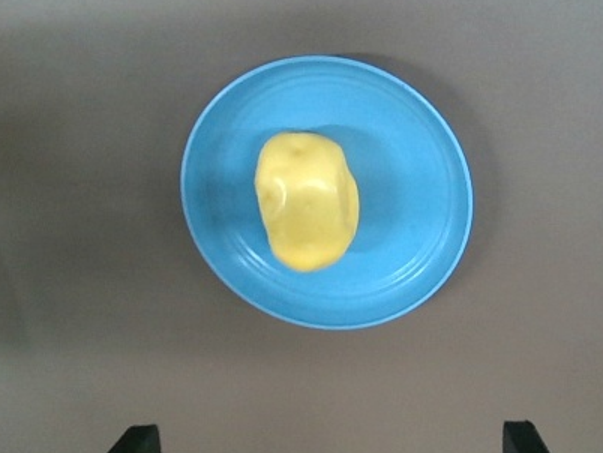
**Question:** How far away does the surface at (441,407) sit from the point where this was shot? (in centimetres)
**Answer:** 47.7 cm.

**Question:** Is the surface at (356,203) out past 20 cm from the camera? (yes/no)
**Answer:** Yes.

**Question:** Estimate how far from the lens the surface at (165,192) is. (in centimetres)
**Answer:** 44.7 cm.

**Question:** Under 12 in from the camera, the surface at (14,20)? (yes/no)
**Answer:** No.

